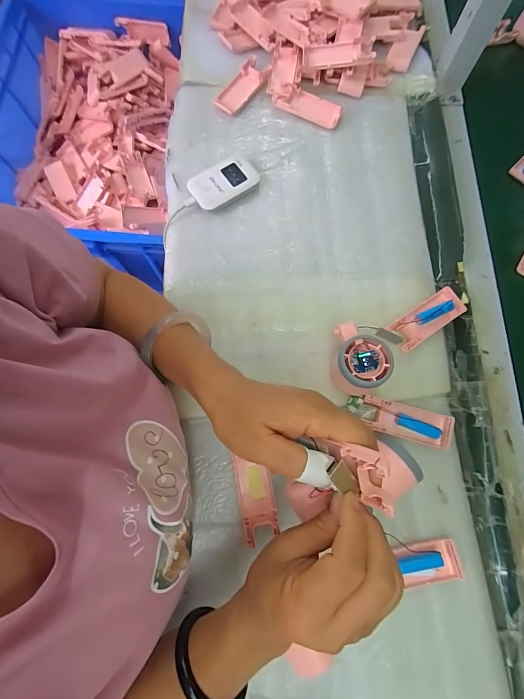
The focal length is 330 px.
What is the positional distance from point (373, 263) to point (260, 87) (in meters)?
0.339

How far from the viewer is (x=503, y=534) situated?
364 millimetres

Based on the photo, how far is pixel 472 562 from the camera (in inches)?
14.28

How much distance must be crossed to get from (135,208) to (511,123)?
62.7 centimetres

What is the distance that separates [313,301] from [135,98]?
0.620 metres

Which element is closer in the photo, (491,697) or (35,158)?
(491,697)

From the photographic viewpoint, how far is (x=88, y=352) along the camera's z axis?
0.817ft

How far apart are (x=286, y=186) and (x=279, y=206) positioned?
3.3 cm

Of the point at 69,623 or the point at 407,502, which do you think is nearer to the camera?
the point at 69,623

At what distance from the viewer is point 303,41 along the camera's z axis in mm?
507

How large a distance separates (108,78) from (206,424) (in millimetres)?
723

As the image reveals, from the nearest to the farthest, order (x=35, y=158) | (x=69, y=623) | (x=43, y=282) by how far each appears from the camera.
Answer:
(x=69, y=623) → (x=43, y=282) → (x=35, y=158)

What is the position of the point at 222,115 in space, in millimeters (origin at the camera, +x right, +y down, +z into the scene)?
(-60, -359, 506)

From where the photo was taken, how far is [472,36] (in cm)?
46.3

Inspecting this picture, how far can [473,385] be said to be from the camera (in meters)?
0.408

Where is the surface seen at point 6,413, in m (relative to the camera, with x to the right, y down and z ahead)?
(-0.142, 0.036, 0.184)

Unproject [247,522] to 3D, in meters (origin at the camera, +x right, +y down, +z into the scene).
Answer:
(-0.015, 0.187, 0.357)

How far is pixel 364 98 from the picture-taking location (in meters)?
0.524

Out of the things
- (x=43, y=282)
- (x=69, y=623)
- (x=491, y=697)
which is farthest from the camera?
(x=491, y=697)

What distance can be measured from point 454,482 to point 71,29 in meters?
1.038

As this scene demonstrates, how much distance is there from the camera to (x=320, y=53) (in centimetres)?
49.5

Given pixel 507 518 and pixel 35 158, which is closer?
pixel 507 518

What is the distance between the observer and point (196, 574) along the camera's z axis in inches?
14.09
